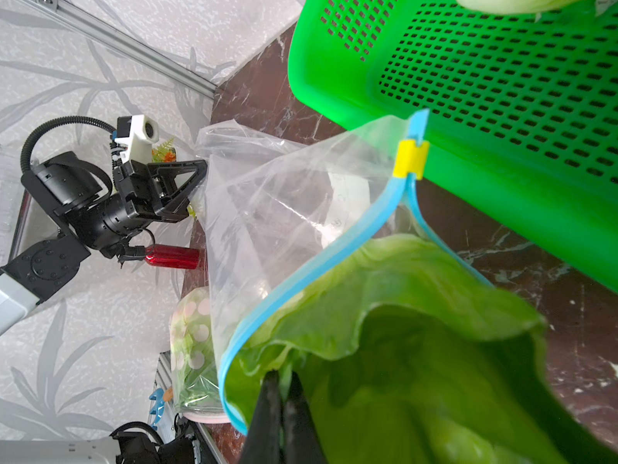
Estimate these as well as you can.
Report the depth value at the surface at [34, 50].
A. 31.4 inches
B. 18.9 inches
B. 18.9 inches
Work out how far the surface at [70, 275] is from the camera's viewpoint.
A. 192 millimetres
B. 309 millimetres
B. 309 millimetres
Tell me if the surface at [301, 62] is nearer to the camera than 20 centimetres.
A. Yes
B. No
B. No
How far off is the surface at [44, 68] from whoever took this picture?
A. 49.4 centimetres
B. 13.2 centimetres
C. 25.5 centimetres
A. 49.4 centimetres
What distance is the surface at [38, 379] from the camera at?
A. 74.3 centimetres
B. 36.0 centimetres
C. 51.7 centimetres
C. 51.7 centimetres
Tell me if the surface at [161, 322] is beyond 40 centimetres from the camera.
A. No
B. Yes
B. Yes
